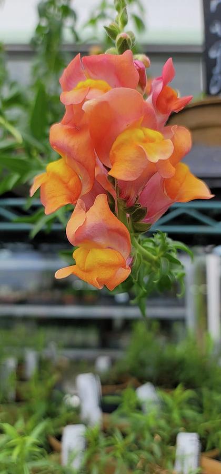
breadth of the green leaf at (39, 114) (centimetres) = 1.1
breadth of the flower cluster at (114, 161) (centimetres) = 6.5
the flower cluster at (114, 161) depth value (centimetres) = 26.5
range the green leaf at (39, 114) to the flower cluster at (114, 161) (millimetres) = 212
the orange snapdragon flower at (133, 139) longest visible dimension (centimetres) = 4.3
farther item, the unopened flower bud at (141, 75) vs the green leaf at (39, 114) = green leaf
